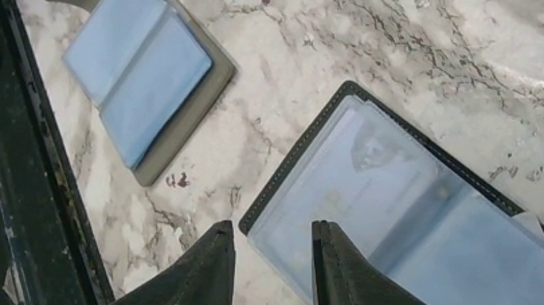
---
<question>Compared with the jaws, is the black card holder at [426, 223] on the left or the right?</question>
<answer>right</answer>
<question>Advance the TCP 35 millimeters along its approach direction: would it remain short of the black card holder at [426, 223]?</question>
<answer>yes</answer>
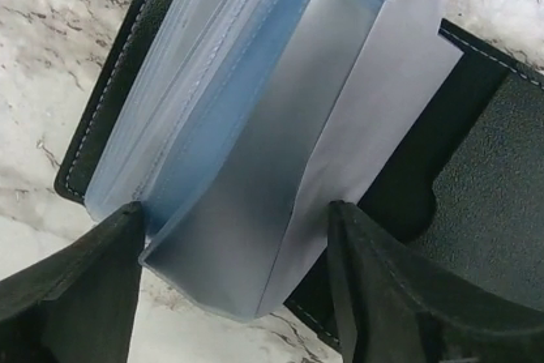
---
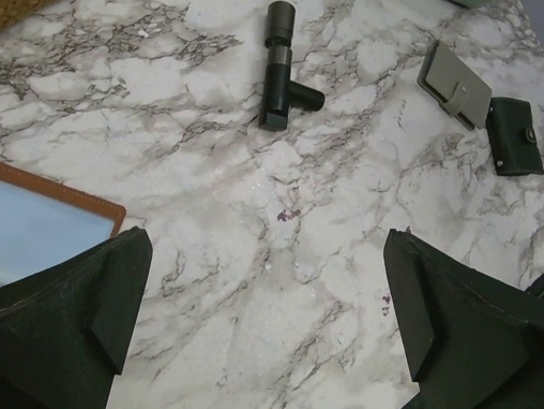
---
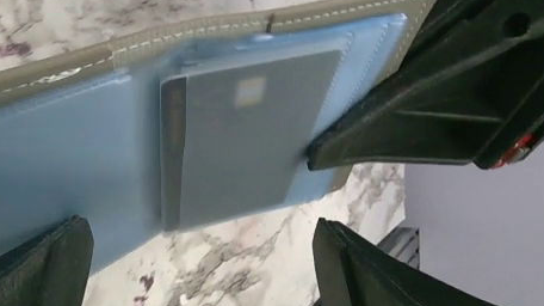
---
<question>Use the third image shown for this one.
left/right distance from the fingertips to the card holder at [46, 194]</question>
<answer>left 154 millimeters</answer>
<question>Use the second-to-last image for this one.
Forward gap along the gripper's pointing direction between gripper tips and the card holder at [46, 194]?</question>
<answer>around 95 millimeters</answer>
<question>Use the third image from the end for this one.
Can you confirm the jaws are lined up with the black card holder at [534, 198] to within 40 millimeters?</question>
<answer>no</answer>
